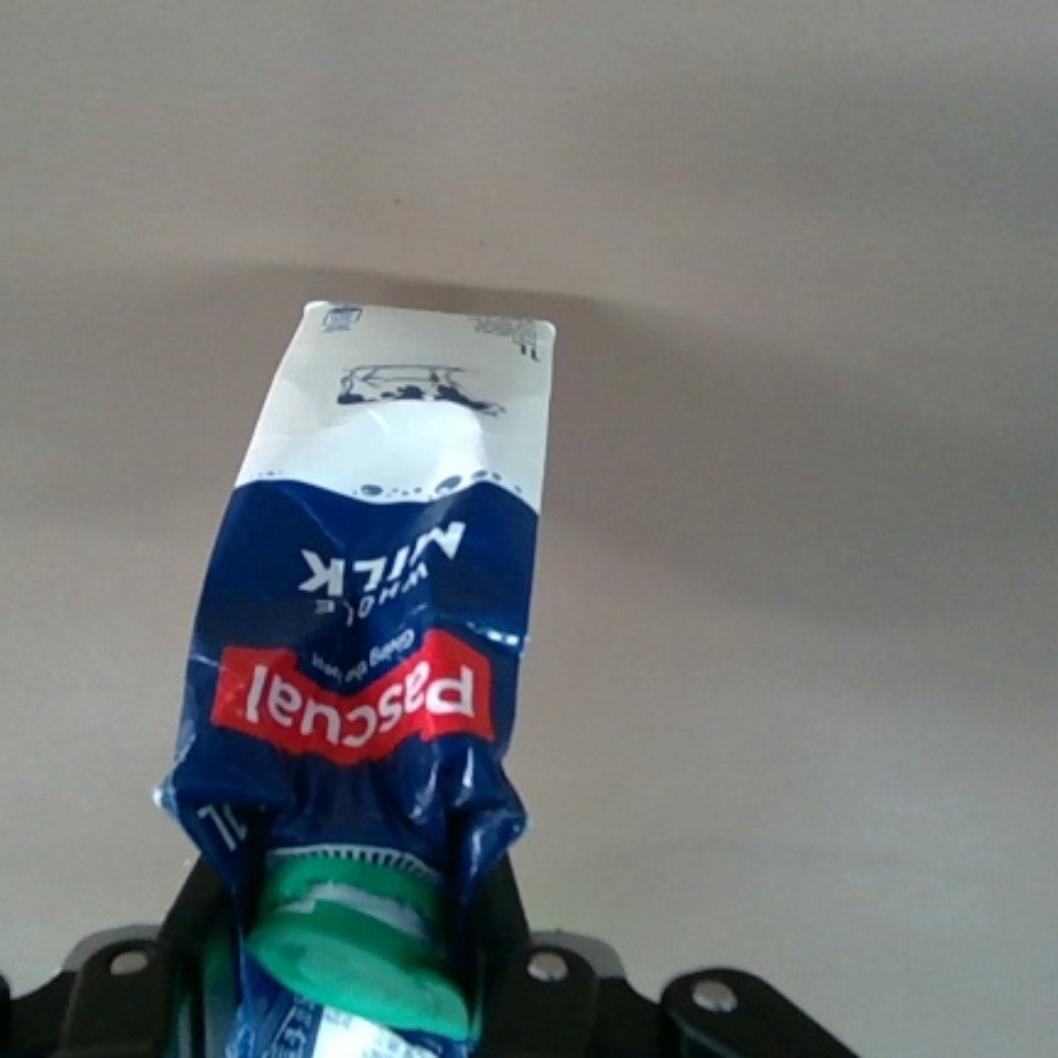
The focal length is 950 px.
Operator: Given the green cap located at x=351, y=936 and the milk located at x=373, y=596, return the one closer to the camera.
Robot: The green cap
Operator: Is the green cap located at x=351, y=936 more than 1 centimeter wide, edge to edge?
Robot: Yes
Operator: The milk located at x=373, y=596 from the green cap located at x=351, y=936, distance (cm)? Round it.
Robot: About 6 centimeters
